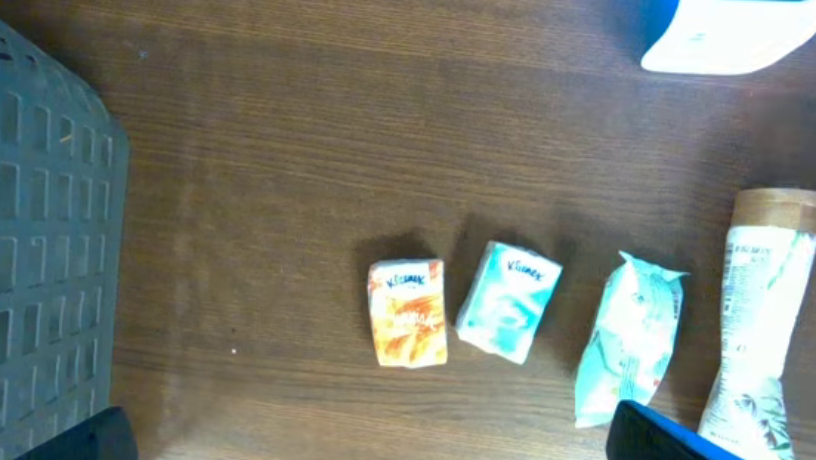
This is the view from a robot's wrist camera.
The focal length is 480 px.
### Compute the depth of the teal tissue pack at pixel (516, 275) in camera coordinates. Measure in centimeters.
I'd estimate 33.8 cm.

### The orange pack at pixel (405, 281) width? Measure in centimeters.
It measures about 5.3 cm.

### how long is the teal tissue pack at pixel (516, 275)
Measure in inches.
around 3.1 in

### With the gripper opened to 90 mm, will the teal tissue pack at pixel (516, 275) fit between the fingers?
Yes

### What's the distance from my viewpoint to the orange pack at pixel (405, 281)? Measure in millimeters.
About 344 mm from the camera.

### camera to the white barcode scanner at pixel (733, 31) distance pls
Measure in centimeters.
Around 29.9 cm.

